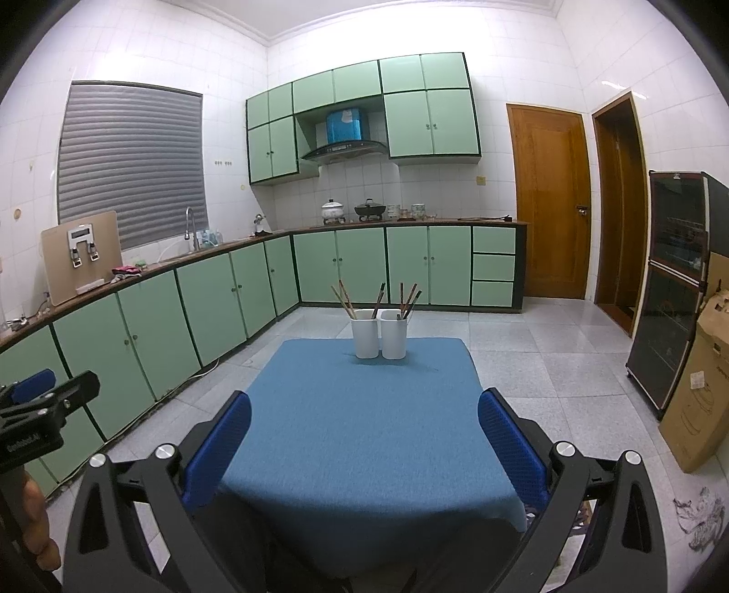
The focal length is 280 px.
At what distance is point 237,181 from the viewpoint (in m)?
2.54

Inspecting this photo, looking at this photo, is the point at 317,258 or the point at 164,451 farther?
the point at 317,258

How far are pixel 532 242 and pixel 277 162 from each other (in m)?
2.79

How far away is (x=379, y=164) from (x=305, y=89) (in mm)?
1169

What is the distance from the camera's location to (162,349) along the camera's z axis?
1.36 m

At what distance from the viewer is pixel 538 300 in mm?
2503

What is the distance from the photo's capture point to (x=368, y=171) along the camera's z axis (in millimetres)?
2738

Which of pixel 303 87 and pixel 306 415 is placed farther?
pixel 303 87

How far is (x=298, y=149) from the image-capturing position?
244.6cm

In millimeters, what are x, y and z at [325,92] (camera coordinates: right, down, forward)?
(-385, -2123, 2102)

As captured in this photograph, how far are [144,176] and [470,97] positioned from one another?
276.3 cm

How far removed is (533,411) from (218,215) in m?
2.94

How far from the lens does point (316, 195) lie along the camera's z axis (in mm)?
2998

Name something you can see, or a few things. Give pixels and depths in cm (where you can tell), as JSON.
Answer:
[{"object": "chopsticks", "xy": [381, 301]}, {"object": "blue-covered counter", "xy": [365, 434], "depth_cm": 51.7}]

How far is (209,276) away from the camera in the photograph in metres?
1.71

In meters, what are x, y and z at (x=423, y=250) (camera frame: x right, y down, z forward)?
(0.506, -0.519, 2.331)

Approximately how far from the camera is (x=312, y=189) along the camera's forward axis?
2.99 metres

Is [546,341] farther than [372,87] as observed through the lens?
No
